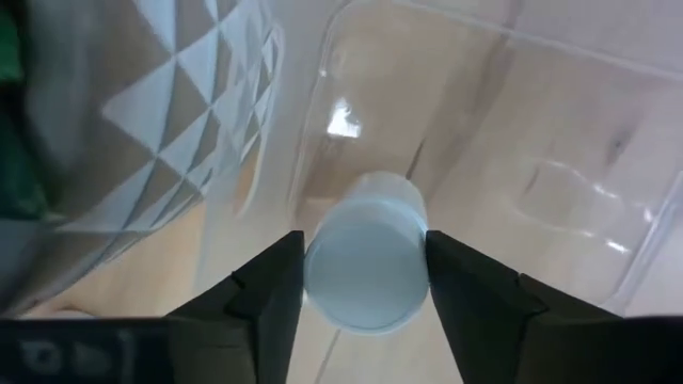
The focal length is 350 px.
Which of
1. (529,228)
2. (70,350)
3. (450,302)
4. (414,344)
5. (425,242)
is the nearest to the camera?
(70,350)

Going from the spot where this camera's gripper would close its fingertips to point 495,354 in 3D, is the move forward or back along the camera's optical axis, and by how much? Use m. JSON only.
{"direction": "back", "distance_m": 0.041}

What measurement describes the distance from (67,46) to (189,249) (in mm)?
154

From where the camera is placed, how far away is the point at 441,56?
6.17 inches

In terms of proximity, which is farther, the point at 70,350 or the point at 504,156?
the point at 504,156

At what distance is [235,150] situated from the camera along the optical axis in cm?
12.1

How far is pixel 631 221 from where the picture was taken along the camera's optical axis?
16.9 centimetres

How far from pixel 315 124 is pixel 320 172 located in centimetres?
2.4

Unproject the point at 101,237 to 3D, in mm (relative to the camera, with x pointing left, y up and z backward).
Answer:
(42, -8, -61)

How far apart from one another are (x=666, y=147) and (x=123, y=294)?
28.3 cm

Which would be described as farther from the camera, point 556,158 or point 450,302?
point 556,158

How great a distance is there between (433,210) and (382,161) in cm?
3.6

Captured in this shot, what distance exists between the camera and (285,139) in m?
0.170

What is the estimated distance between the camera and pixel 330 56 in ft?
0.523

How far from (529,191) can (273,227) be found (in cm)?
12.8

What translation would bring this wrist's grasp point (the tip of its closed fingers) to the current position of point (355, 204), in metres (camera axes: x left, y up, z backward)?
(0.006, 0.014, -0.001)

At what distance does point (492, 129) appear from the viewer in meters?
0.163

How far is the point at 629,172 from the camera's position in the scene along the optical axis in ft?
0.536

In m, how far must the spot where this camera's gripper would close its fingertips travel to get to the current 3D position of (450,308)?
0.030

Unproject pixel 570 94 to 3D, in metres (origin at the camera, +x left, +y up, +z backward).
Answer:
(-0.105, 0.044, -0.157)

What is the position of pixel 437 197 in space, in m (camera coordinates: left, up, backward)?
(-0.048, -0.003, -0.172)

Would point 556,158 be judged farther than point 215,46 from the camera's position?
Yes

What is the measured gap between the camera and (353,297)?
0.349 ft

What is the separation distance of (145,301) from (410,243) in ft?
0.529

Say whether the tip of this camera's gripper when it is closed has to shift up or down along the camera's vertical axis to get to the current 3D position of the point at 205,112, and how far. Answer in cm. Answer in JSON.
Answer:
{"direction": "up", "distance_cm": 3.6}

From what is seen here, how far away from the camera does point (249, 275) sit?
7.6cm

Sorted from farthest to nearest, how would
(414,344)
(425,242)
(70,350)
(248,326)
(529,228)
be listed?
(414,344), (529,228), (425,242), (248,326), (70,350)
